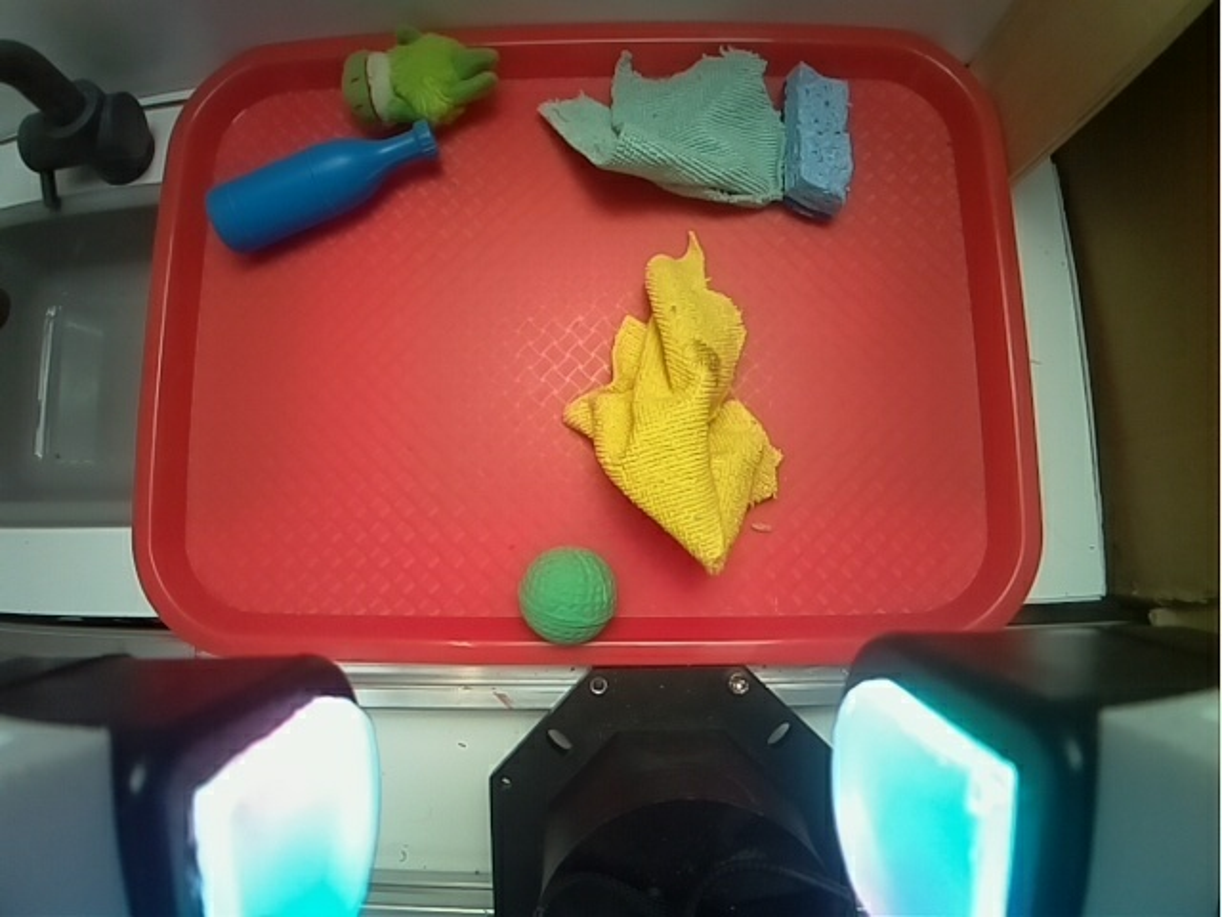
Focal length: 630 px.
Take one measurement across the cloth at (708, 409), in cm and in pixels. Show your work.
Real size ~ 9.2 cm
Endpoints: (620, 328), (776, 472)
Size in pixels = sqrt((776 - 620)**2 + (472 - 328)**2) = 212 px
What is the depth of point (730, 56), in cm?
28.4
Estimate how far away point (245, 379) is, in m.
0.286
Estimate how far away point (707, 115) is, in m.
0.281
